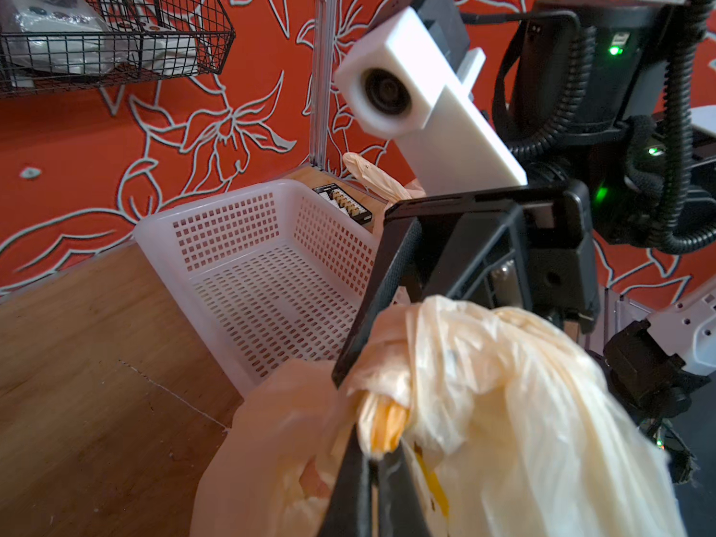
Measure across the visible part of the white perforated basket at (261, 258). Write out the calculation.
Real size ~ 26.9 cm
Opposite edges: (190, 321), (348, 216)
Size in the image = sqrt((348 - 190)**2 + (321 - 216)**2) = 190 px
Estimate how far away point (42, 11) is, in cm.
28.8
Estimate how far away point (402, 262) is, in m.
0.150
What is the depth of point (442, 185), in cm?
16.1
